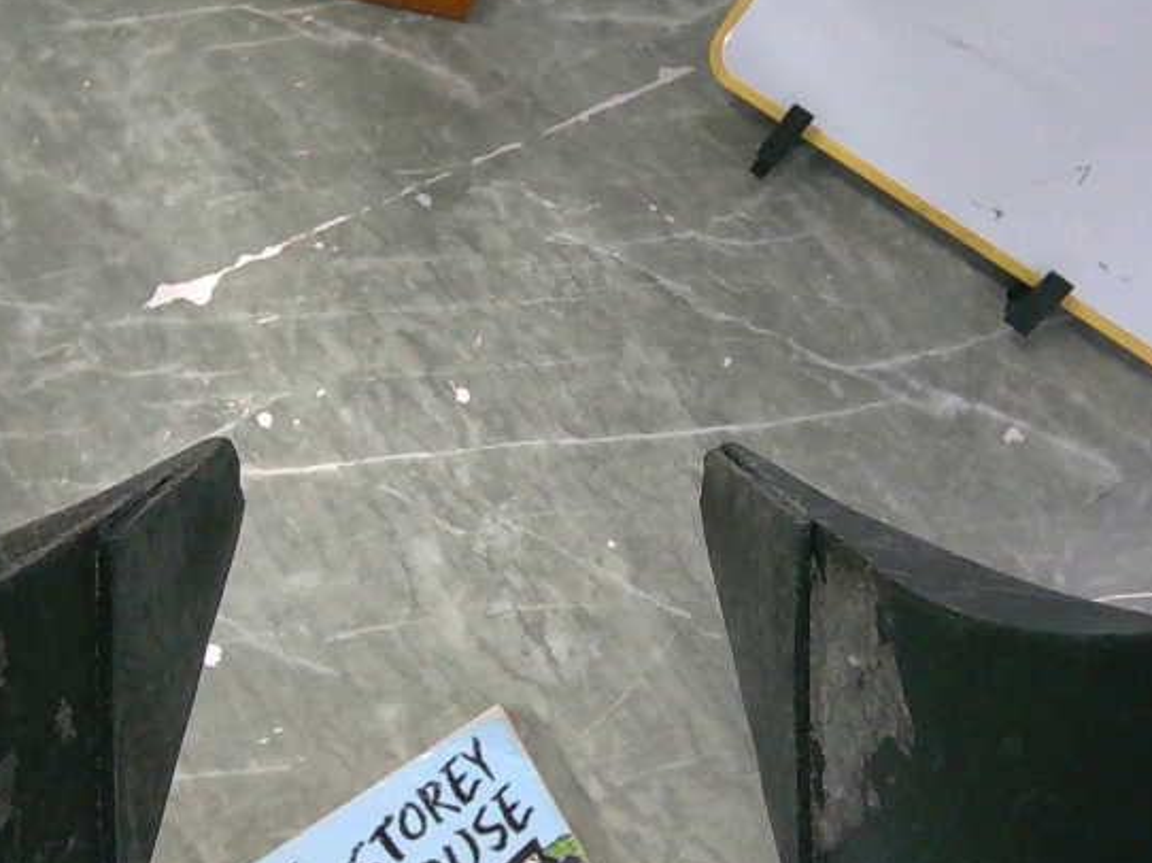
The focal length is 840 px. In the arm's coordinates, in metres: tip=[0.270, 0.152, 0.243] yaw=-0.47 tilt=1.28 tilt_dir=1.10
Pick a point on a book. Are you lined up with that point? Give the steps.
Book: at (470, 808)
Where the gripper would land if it went straight down: (488, 601)
Gap right in the image ≈ -0.006 m
Gap up in the image ≈ -0.079 m
Image right, in the arm's axes = (cos(yaw), sin(yaw)) = (cos(-0.47), sin(-0.47)) = (0.892, -0.453)
Image up, in the arm's axes = (-sin(yaw), cos(yaw)) = (0.453, 0.892)
Move = gap right * image right + gap up * image up = -0.006 * (0.892, -0.453) + (-0.079) * (0.453, 0.892) = (-0.041, -0.068) m
New position = tip + move = (0.270, 0.152) + (-0.041, -0.068) = (0.229, 0.084) m
Distance to move = sqrt((-0.041)^2 + (-0.068)^2) = 0.079 m
Lined up (within 0.02 m)? 0.079 >= 0.02, so no
